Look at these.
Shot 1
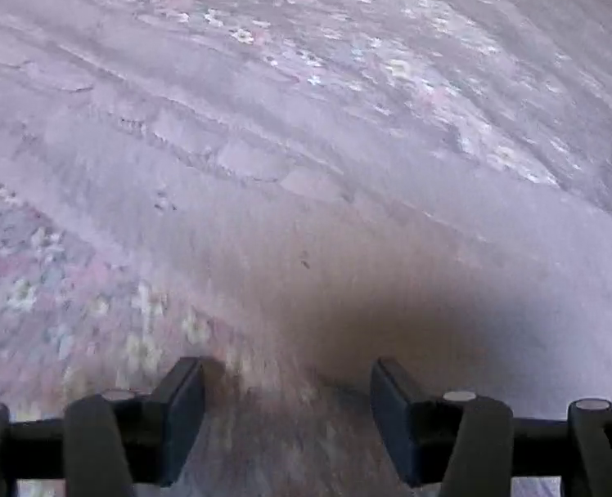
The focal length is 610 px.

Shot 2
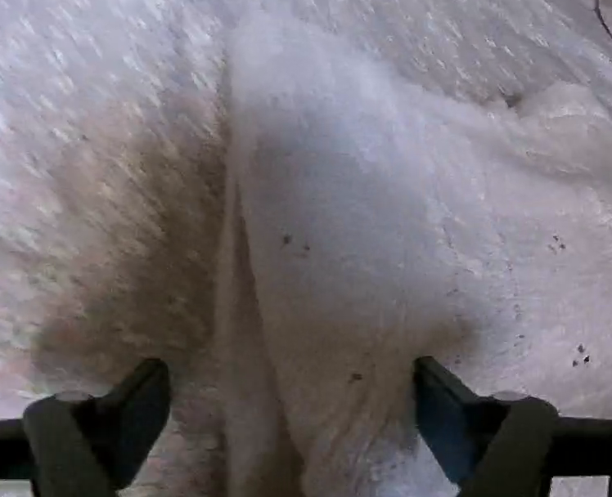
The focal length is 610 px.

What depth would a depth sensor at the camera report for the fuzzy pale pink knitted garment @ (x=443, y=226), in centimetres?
20.0 cm
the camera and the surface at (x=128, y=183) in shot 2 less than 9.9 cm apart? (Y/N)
N
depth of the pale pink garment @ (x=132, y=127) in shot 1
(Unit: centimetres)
20.6 cm
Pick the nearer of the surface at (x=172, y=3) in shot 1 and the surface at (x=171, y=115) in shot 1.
the surface at (x=171, y=115) in shot 1
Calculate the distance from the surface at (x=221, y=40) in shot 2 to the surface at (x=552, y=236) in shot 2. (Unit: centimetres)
17.9 cm
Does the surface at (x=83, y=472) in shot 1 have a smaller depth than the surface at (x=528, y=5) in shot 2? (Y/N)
Y
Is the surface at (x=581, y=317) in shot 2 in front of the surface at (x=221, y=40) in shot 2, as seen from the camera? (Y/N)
Y
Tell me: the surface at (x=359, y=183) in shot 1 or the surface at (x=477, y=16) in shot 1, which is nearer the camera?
the surface at (x=359, y=183) in shot 1
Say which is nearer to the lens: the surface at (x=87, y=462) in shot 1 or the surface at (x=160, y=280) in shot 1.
the surface at (x=87, y=462) in shot 1
